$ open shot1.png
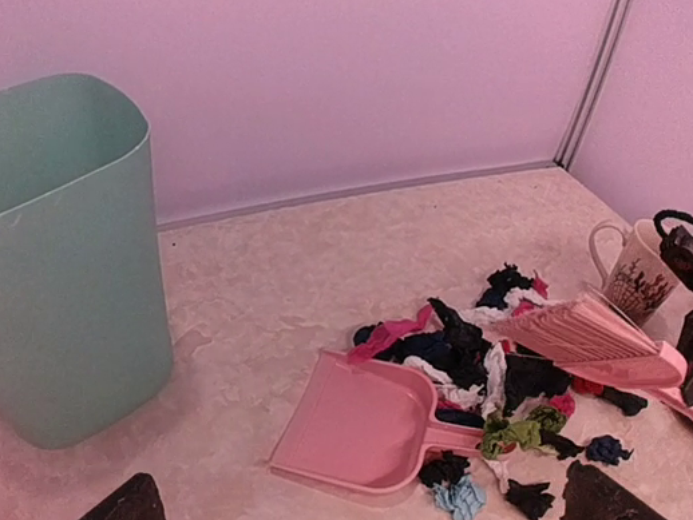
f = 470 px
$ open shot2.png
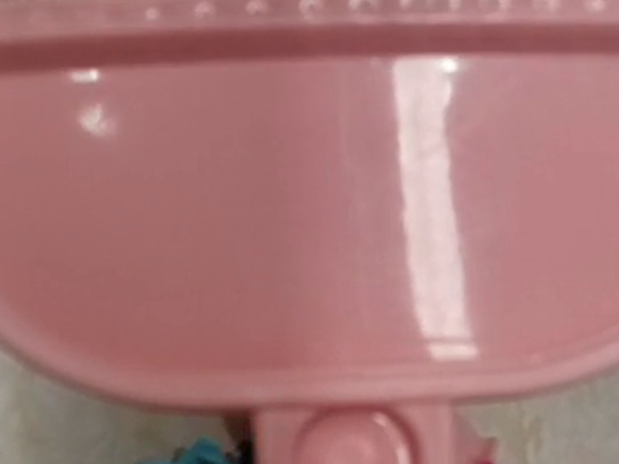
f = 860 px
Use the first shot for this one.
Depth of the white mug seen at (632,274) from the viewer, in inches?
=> 19.9 inches
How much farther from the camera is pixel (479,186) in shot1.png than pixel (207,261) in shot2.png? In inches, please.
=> 27.0 inches
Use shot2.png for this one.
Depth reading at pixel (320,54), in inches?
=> 4.0 inches
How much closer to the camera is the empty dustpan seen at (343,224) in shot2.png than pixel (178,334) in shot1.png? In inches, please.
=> 14.9 inches
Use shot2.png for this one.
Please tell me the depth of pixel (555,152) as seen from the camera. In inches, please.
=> 4.0 inches
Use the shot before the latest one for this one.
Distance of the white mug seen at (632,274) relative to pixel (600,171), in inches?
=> 18.7 inches
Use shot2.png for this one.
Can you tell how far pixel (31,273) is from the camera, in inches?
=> 4.0 inches
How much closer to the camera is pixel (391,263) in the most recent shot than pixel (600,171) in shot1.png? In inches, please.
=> 31.2 inches
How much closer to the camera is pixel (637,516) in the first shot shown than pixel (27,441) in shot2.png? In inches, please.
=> 9.3 inches
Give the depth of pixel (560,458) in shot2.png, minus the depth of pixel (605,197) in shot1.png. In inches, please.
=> -15.0 inches
